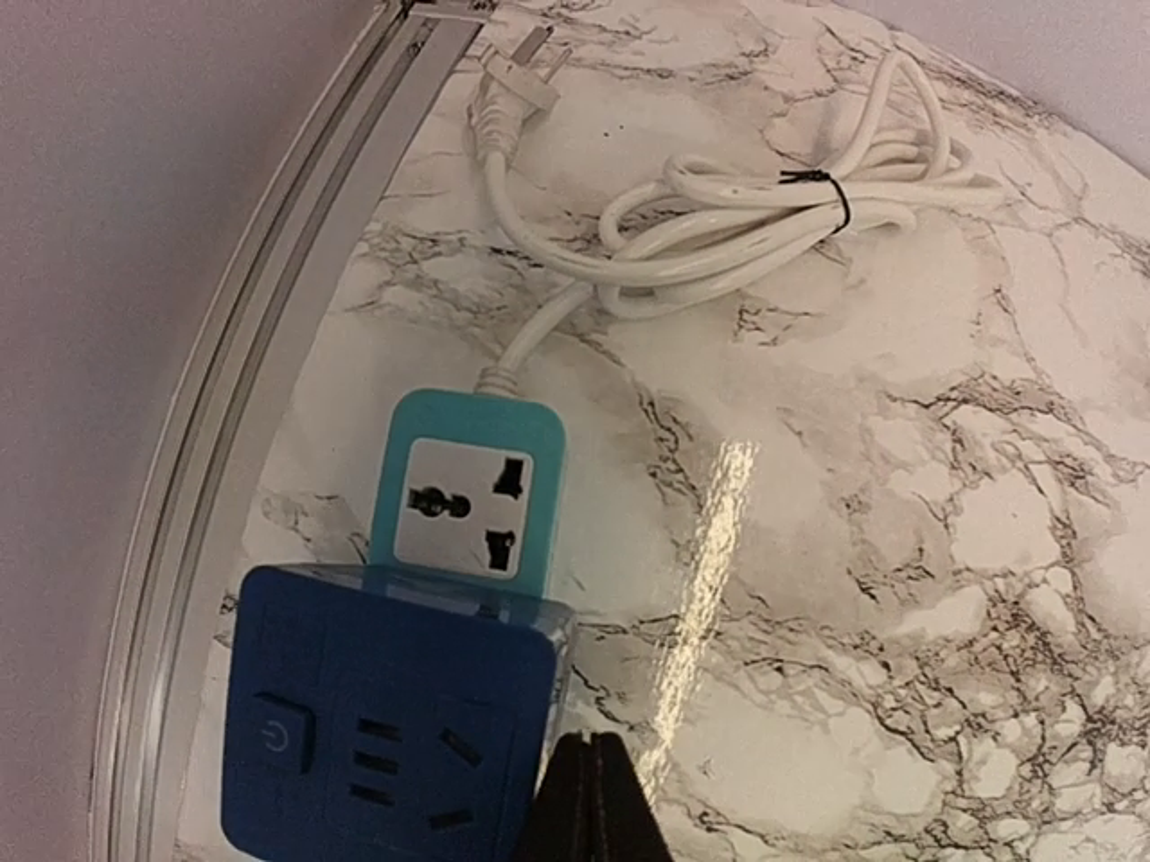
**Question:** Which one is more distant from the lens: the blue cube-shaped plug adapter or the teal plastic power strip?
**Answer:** teal plastic power strip

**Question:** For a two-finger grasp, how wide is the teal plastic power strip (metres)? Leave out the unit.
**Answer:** 0.050

